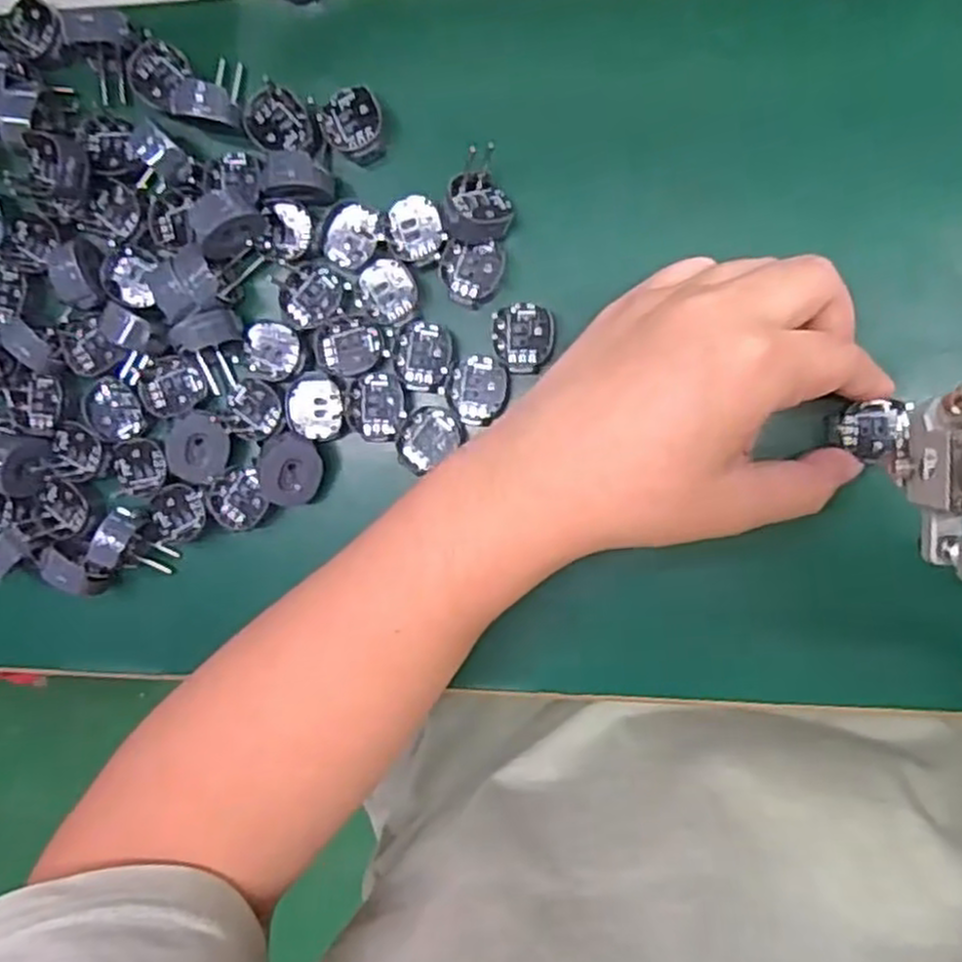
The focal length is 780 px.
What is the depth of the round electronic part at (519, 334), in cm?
31.5
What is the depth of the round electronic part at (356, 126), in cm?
32.1
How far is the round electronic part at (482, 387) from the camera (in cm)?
31.9
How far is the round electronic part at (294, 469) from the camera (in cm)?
32.7
